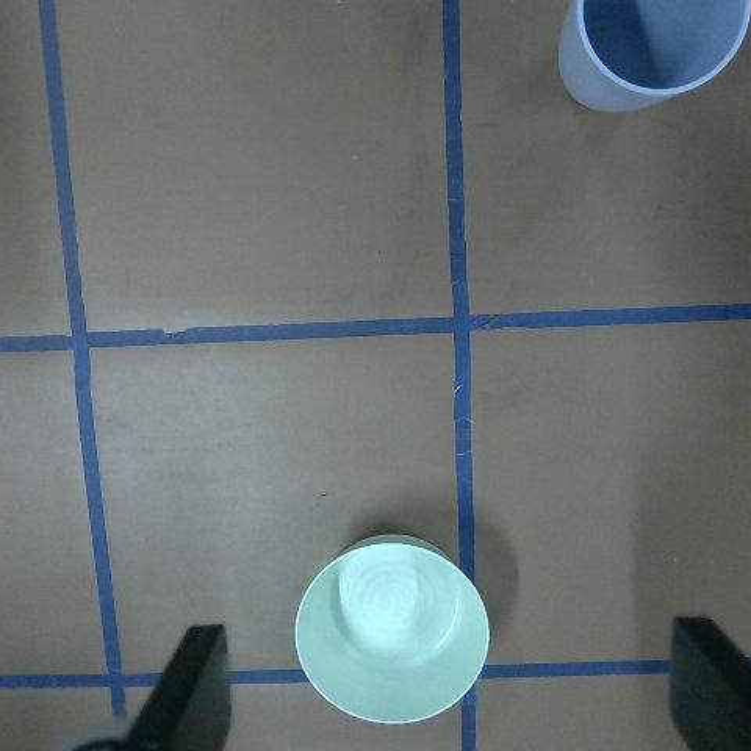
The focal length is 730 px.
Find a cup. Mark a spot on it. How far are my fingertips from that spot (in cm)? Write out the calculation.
Where the fingertips would meet: at (445, 639), depth ≈ 16.0 cm
Cup: at (393, 621), depth ≈ 48.9 cm
Ahead = object depth - fingertip depth = 48.9 - 16.0 = 32.9 cm
Right of the fingertips ≈ -1.0 cm
Down from the fingertips ≈ 10.6 cm
Straight-line distance = √(ahead² + right² + down²) = √(32.9² + (-1.0)² + 10.6²) = 34.6 cm
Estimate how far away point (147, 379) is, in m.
0.47
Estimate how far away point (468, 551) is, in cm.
48.1
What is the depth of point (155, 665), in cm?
49.9
